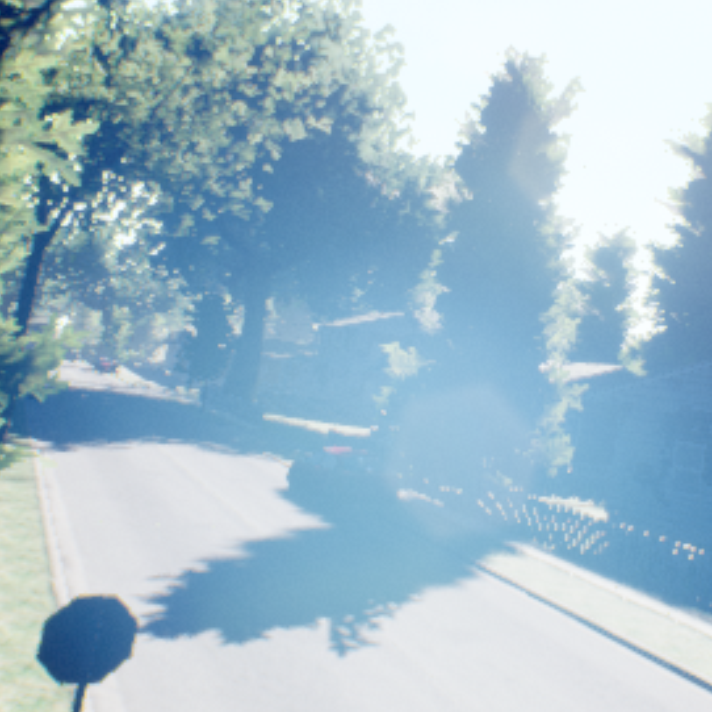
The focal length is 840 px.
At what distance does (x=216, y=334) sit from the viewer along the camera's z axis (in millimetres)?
55007

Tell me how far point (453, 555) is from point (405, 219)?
39.7 metres

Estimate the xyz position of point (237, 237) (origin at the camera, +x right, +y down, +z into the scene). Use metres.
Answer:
(-7.77, -8.55, 61.90)

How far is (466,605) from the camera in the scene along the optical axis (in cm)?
1628

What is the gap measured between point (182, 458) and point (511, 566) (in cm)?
1652

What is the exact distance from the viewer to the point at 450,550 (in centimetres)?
2129

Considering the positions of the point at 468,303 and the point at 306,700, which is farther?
the point at 468,303

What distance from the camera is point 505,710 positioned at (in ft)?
36.5

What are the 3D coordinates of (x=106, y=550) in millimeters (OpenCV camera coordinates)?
(-4485, 3611, 17609)

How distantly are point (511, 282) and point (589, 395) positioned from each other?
4.46 meters

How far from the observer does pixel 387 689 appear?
11506mm

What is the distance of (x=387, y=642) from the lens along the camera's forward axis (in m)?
13.5

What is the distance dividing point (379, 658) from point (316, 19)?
169 feet

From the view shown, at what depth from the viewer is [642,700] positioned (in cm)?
1197

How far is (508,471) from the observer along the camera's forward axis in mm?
27230

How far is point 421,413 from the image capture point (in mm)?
27886

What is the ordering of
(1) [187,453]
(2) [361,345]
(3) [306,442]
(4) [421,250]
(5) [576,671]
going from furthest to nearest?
(2) [361,345] → (4) [421,250] → (3) [306,442] → (1) [187,453] → (5) [576,671]

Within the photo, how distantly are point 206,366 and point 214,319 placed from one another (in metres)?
3.16

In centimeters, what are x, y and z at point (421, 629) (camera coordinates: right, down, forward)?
(122, 449, 1440)

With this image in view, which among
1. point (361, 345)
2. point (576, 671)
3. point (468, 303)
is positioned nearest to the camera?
point (576, 671)

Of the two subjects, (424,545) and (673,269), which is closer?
(424,545)

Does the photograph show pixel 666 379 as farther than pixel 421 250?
No

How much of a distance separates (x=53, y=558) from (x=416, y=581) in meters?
6.65
